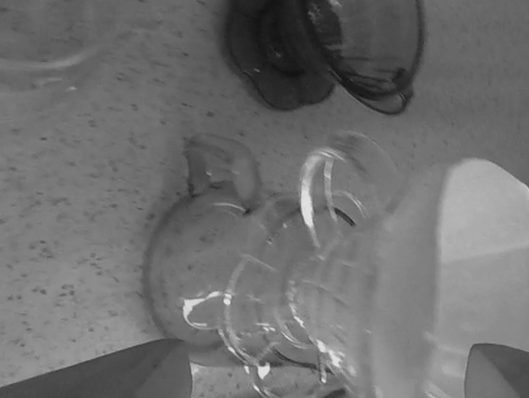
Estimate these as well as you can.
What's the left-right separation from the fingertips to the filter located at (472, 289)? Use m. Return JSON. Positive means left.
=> {"left_m": -0.044}
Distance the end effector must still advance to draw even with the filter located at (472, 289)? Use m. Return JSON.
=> {"result_m": 0.051}
